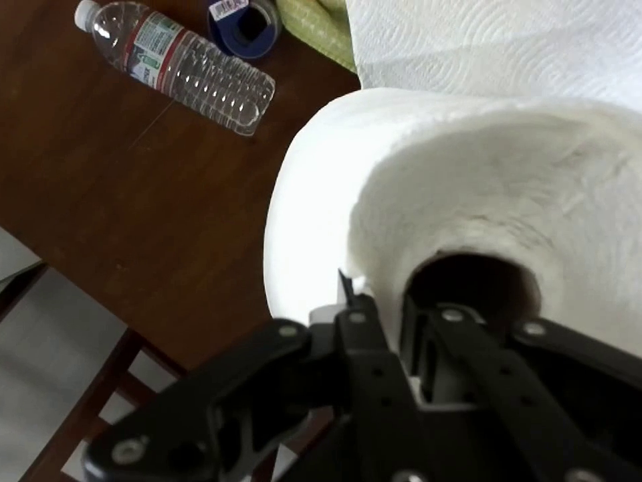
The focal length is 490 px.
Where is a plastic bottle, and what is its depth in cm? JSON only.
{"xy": [191, 67], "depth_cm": 47.7}
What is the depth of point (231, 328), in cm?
69.2
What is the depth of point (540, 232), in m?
0.162
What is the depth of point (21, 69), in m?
0.544
